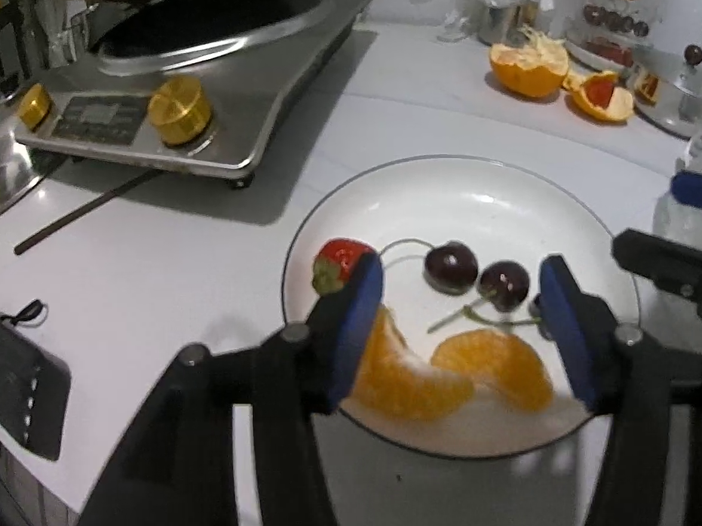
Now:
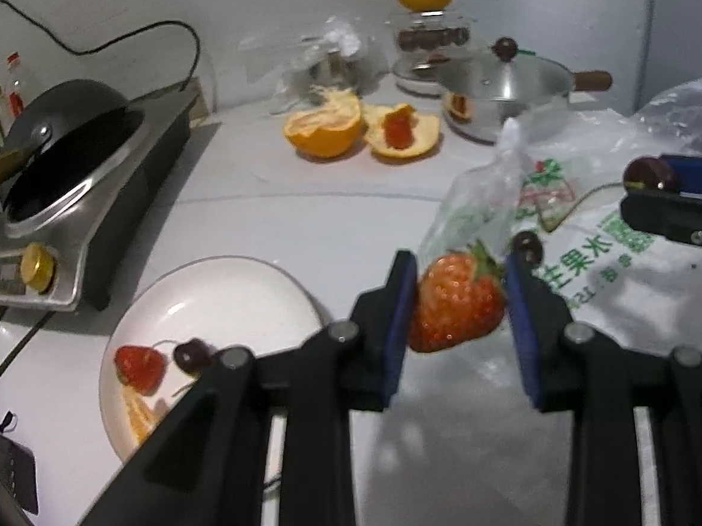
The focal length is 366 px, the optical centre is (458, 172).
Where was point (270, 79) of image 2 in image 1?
[437, 6]
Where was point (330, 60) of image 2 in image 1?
[519, 7]
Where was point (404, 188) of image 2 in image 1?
[610, 146]
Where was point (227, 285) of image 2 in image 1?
[480, 192]
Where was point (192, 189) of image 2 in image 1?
[367, 86]
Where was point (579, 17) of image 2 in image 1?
out of view
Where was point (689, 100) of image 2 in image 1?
out of view
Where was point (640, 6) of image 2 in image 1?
out of view
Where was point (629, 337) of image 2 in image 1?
out of view
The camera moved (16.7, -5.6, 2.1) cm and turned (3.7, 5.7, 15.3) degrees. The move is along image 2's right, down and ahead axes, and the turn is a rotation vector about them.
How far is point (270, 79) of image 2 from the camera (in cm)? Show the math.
In image 1: (437, 6)
Lens distortion: too large to triangulate
Depth by eye ≈ 57.4 cm
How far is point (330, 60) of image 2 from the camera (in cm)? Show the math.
In image 1: (519, 7)
Lens distortion: too large to triangulate
Depth by eye ≈ 47.3 cm
